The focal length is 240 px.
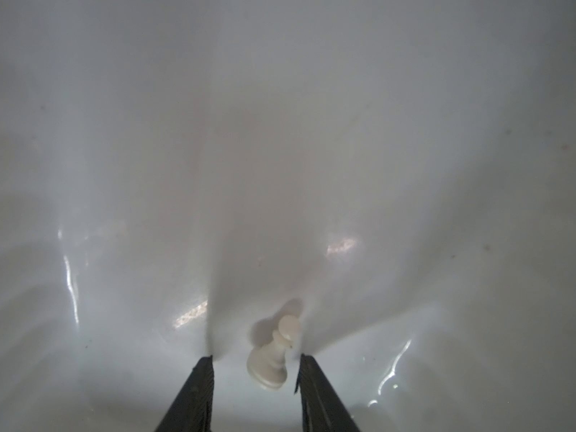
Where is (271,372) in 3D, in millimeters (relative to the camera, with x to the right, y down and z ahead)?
(-7, 55, 87)

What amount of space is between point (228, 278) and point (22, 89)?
75 mm

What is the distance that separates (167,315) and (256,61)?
0.283 ft

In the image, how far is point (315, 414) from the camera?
0.07m

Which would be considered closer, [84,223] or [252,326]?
[84,223]

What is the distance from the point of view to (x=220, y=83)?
6.2 centimetres

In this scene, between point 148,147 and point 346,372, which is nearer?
point 148,147

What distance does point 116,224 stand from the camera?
72 millimetres

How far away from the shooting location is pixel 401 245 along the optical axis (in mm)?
86

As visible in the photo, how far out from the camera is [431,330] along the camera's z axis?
0.10m

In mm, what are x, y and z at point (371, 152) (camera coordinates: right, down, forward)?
(23, -16, 74)

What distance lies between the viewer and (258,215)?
0.08 meters

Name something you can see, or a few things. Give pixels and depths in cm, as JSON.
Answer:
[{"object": "white pawn", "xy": [270, 359], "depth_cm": 8.9}]

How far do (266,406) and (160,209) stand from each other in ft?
0.33

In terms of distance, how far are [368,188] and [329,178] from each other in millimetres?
12

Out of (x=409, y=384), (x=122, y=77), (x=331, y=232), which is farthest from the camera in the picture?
(x=409, y=384)

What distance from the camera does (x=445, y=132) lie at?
0.07 metres

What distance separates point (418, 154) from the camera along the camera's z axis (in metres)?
0.07
